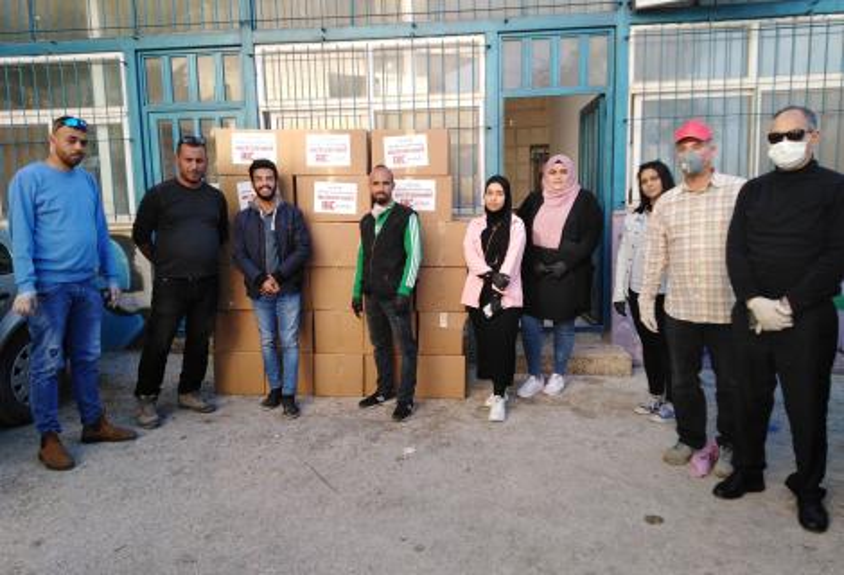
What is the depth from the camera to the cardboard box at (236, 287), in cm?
467.2
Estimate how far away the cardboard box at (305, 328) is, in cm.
472.7
